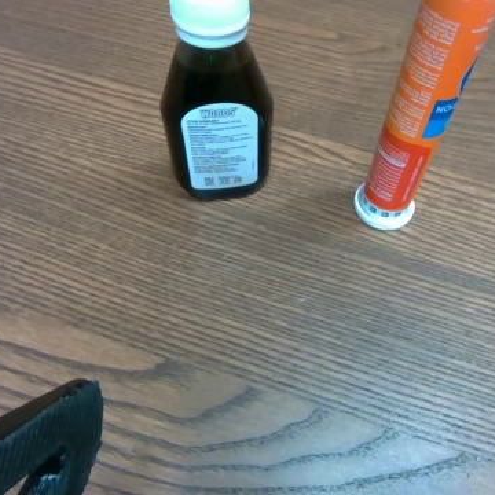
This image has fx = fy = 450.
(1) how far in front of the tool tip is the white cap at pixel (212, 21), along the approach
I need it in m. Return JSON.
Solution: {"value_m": 0.116}
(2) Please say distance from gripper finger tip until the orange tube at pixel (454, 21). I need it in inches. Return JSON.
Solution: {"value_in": 5.3}
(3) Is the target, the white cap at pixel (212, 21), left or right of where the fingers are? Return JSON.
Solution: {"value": "left"}
